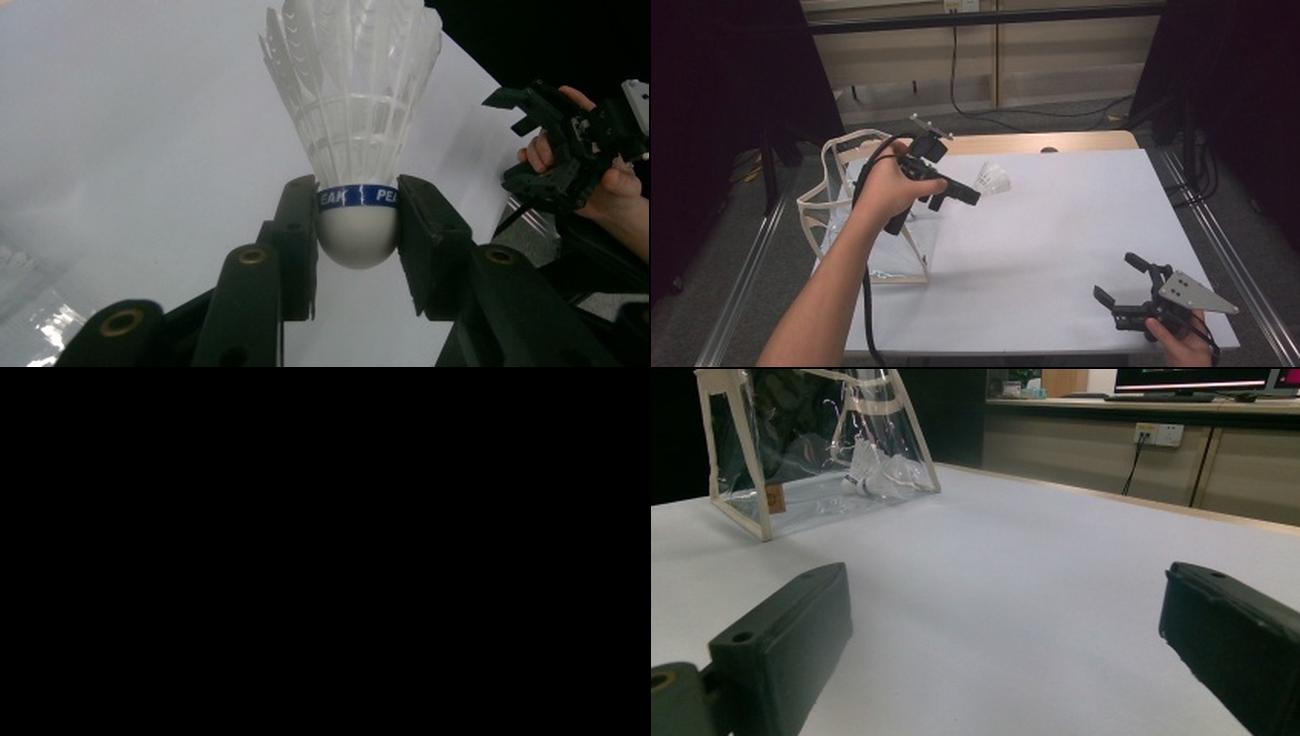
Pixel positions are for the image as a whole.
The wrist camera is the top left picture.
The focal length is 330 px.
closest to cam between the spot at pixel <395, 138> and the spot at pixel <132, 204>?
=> The spot at pixel <395, 138> sits closer.
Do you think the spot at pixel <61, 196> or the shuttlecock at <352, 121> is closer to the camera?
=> The shuttlecock at <352, 121>, it seems.
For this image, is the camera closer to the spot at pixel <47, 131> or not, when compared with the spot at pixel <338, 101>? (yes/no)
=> no
